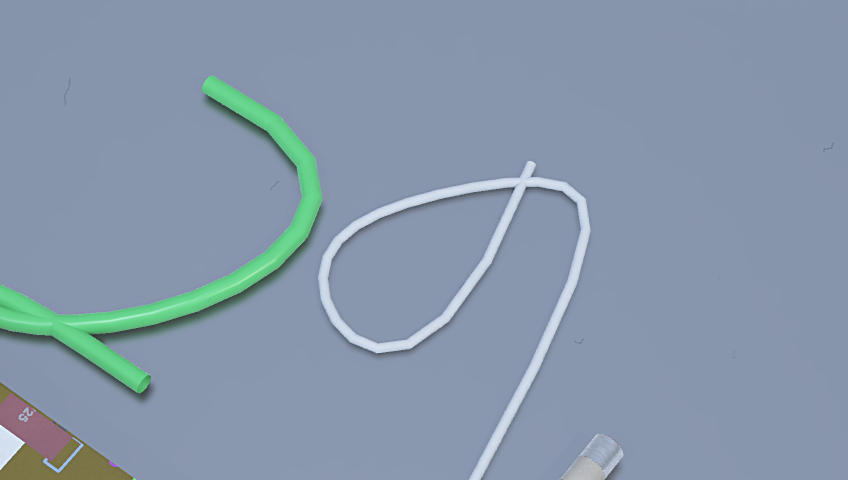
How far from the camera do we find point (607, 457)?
0.671 meters

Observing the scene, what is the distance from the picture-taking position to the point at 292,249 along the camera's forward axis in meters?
0.714

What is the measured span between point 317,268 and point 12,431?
0.115 meters

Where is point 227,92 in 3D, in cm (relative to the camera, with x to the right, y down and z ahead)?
(-6.6, -5.0, 74.2)

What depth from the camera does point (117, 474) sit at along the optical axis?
0.653 meters

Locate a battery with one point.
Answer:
[595,460]

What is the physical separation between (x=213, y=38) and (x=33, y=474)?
18.1 cm

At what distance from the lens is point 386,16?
76.4cm

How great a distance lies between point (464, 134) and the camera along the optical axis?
74.0 cm

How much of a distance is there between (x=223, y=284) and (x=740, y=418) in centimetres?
16.9

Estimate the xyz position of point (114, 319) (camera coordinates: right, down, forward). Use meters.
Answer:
(-0.098, 0.025, 0.700)

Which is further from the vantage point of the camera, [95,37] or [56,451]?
[95,37]

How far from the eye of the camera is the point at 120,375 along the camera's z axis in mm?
692

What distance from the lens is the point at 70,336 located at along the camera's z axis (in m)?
0.698

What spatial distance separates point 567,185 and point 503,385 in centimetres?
7.5

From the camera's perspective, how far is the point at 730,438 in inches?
26.91

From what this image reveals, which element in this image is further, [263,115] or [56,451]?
[263,115]

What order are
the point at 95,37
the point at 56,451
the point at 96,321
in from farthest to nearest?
the point at 95,37, the point at 96,321, the point at 56,451
